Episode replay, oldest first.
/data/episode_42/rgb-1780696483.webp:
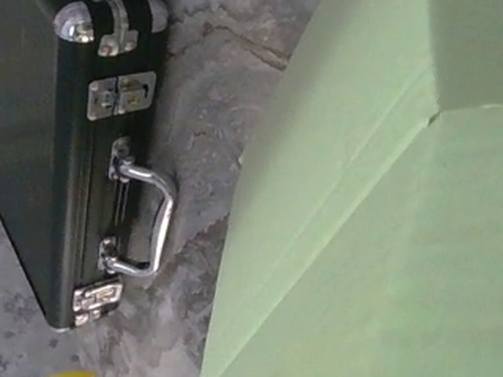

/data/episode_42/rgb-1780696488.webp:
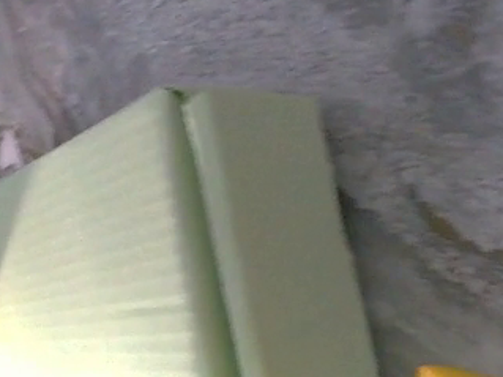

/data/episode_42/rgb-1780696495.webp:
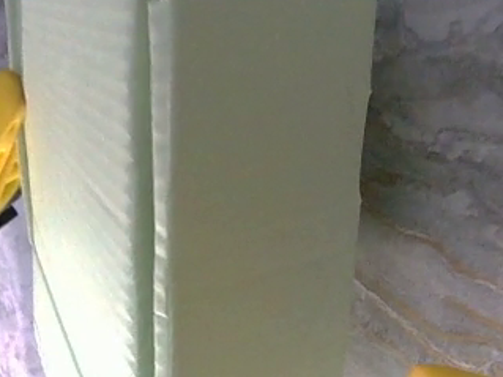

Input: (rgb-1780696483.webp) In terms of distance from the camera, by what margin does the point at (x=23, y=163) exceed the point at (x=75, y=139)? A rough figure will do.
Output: about 8 centimeters
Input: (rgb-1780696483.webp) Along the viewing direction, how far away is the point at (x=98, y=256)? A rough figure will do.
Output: about 44 centimeters
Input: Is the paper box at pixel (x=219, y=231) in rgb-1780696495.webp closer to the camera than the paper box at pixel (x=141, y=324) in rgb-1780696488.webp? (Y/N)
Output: Y
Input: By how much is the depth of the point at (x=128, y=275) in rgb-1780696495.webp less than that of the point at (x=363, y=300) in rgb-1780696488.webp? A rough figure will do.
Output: 4 centimeters
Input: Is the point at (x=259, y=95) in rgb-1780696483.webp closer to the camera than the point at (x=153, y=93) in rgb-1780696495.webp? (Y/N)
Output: N
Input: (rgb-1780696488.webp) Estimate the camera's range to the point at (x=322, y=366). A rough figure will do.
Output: about 12 centimeters
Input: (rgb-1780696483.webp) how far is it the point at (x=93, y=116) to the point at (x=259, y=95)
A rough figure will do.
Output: about 11 centimeters
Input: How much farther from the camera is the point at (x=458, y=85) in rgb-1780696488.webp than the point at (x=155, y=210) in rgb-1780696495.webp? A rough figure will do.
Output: 3 centimeters
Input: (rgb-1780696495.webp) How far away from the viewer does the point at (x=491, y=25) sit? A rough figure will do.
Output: about 11 centimeters
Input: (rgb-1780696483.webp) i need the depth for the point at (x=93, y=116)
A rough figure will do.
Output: about 34 centimeters
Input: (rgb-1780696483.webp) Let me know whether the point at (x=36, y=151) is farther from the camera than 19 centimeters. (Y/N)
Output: Y
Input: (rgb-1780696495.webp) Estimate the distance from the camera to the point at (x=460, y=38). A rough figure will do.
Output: about 11 centimeters
